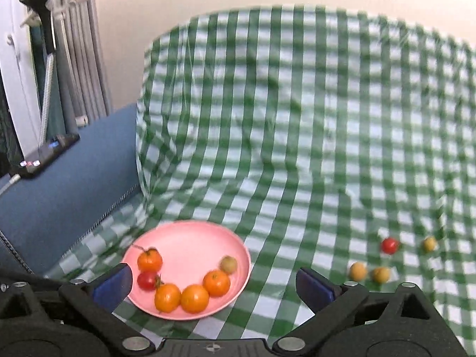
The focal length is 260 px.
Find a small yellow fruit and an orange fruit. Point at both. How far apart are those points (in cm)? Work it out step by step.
Small yellow fruit: at (358, 272), depth ≈ 34.9 cm
Orange fruit: at (194, 299), depth ≈ 32.6 cm
Gap in the image plane ≈ 24.6 cm
Depth gap = 34.9 − 32.6 = 2.3 cm
Distance = √(gap in the image plane² + depth gap²) = √(24.6² + 2.3²) = 24.7 cm
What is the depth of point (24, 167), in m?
0.374
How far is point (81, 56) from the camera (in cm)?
82.5
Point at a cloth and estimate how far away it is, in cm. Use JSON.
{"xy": [321, 134], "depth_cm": 59.6}
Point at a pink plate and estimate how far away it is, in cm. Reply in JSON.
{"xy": [192, 248], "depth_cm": 43.5}
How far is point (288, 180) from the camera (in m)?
0.586
